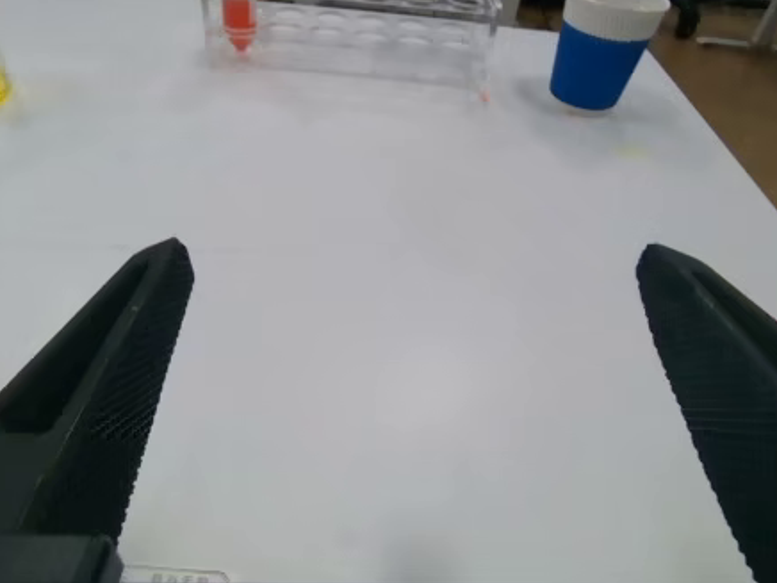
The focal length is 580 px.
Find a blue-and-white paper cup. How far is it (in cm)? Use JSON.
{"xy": [612, 24], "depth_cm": 42.8}
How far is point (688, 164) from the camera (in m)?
0.45
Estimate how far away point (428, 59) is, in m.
0.49
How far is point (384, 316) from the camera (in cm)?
31.1
